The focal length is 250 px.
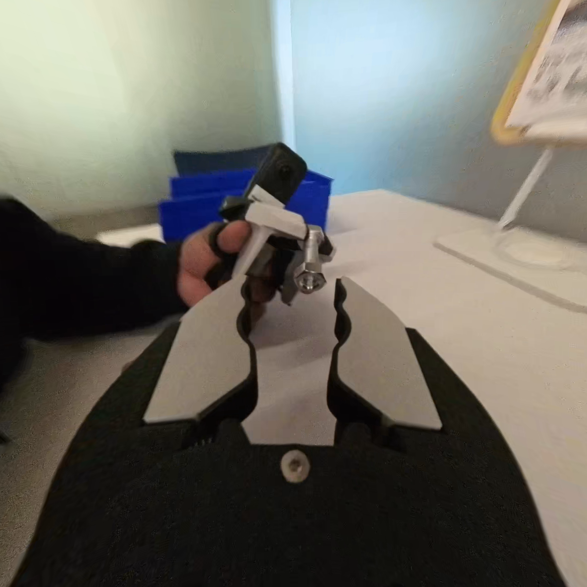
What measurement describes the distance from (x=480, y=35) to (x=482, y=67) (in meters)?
0.05

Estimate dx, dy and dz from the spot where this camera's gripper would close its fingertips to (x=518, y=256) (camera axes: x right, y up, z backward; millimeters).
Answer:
(323, 43, -209)

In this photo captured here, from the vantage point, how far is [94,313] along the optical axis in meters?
0.26

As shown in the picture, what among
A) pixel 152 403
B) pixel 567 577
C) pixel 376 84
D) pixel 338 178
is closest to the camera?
pixel 152 403

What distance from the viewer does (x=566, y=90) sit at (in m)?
0.32

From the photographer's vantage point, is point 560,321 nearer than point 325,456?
No

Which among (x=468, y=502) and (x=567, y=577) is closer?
(x=468, y=502)

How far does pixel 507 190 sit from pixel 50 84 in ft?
4.67

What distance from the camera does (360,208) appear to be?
61.0cm

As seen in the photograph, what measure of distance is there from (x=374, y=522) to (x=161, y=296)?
0.877ft

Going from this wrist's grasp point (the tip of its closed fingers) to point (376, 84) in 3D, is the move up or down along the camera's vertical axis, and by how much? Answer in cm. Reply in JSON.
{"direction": "up", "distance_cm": 56.3}

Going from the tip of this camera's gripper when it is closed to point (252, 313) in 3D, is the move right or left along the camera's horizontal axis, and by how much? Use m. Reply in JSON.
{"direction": "left", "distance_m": 0.038}

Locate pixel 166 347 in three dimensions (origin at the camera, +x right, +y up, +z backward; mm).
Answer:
(-41, -17, -79)

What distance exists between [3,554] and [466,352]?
344 mm

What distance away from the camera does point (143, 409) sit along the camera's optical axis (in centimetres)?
6.2

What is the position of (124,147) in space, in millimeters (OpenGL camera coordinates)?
(-707, 611, -1033)

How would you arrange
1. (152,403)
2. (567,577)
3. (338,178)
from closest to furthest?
(152,403) → (567,577) → (338,178)

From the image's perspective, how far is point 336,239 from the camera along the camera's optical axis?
45.8 centimetres

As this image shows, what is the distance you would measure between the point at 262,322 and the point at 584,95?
484mm

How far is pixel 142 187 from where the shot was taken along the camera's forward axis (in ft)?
3.69

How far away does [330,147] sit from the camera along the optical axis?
0.94 meters

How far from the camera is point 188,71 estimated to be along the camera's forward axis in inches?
39.47

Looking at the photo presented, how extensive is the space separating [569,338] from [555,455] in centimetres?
14.0

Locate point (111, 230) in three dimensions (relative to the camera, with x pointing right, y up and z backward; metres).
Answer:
(-0.849, 0.291, -1.147)

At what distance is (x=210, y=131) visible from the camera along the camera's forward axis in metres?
1.13

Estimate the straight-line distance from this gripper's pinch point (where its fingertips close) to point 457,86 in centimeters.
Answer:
63.3

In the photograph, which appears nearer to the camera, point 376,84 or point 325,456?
point 325,456
